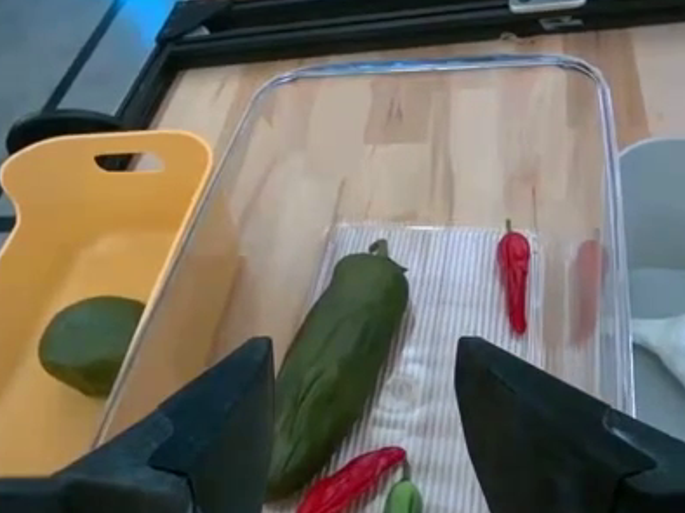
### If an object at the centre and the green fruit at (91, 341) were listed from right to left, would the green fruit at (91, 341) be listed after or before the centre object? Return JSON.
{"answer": "after"}

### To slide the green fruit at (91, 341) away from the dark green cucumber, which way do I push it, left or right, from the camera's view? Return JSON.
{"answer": "left"}

